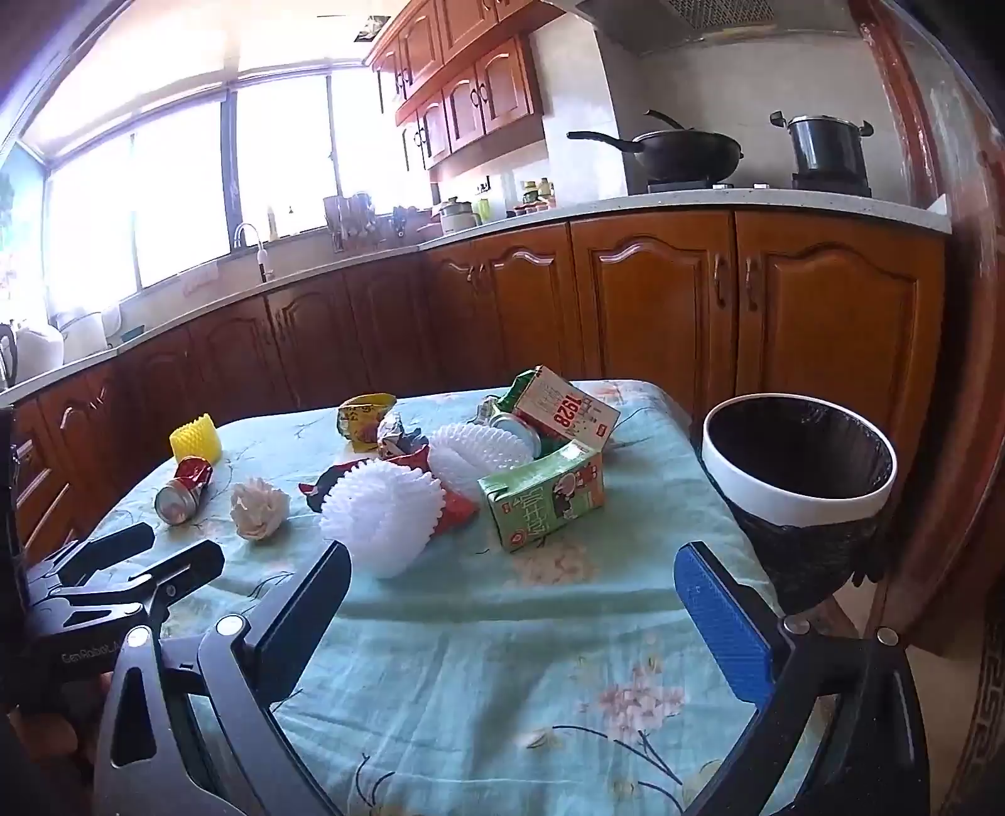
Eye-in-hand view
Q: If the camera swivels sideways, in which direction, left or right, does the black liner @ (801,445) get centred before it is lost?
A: Right
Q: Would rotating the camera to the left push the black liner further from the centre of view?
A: Yes
